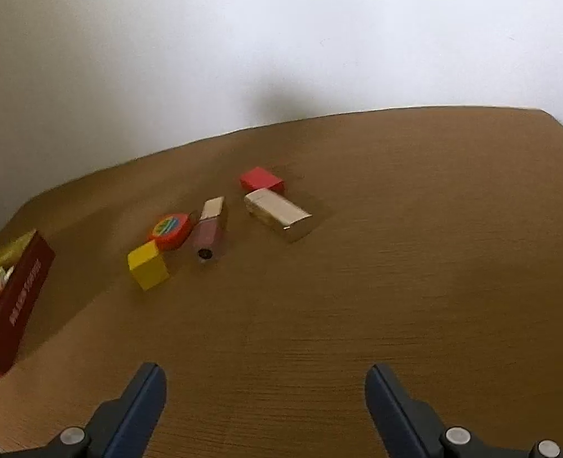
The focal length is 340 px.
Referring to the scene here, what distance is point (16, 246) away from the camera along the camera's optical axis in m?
0.437

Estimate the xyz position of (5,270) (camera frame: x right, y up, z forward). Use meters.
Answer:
(-0.477, -0.056, 0.439)

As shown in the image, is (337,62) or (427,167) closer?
(427,167)

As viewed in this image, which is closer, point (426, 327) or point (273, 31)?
point (426, 327)

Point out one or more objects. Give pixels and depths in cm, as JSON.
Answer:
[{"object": "red block", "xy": [262, 180], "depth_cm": 40.6}, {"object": "yellow block", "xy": [148, 268], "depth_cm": 31.4}, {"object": "gold bar", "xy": [277, 214], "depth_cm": 33.2}, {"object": "brown desk", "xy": [437, 290], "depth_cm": 23.7}]

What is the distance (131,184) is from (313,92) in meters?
0.359

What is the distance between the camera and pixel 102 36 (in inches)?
20.01

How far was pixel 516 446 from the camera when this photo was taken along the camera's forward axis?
0.426ft

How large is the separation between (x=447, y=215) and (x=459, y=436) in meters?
0.269

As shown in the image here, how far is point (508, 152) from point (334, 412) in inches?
15.37

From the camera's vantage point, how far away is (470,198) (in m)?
0.312

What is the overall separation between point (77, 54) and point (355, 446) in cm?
76.1

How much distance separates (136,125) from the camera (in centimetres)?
62.6

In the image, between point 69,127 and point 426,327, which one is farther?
point 69,127

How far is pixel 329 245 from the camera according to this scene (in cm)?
30.6

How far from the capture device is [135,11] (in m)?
0.479

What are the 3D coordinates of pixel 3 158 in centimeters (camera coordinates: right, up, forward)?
(-77.4, 22.7, 70.0)

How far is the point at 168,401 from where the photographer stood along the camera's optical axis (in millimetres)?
215
